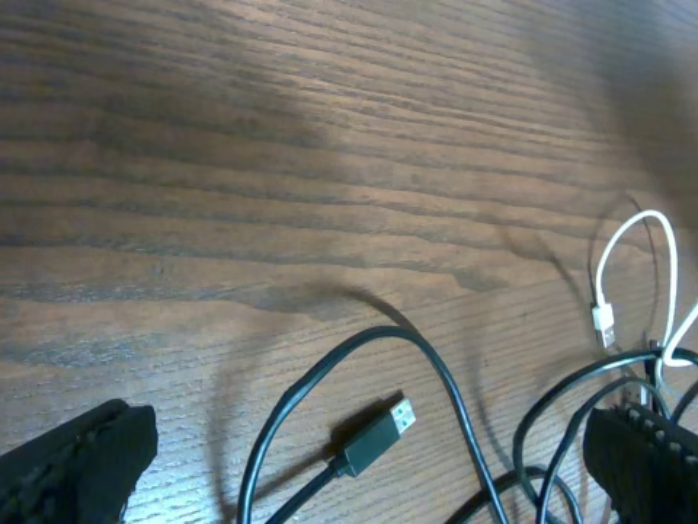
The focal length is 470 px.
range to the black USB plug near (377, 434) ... 0.19 m.
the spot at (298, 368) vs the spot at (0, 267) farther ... The spot at (298, 368).
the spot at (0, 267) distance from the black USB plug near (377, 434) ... 0.14 m.
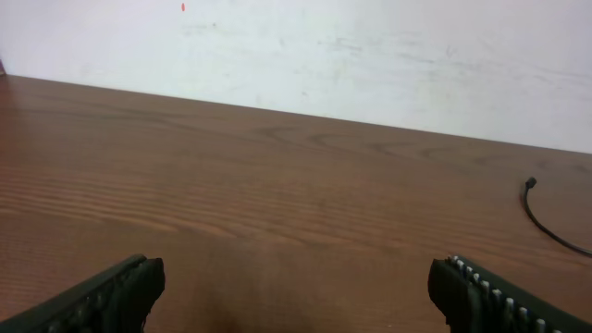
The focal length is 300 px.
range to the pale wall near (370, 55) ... 0.54 m.
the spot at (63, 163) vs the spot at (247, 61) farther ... The spot at (247, 61).
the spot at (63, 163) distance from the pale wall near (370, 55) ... 0.50 m.
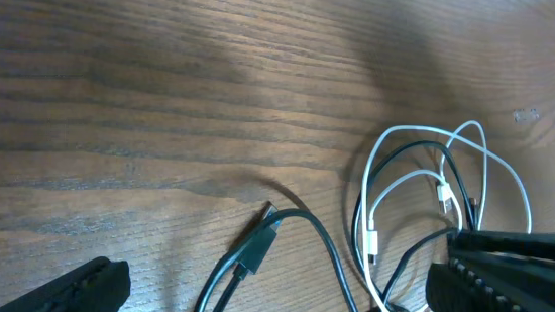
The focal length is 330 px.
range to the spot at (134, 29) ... 0.16 m.
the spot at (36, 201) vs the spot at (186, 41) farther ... The spot at (186, 41).
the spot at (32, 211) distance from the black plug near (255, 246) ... 0.11 m.
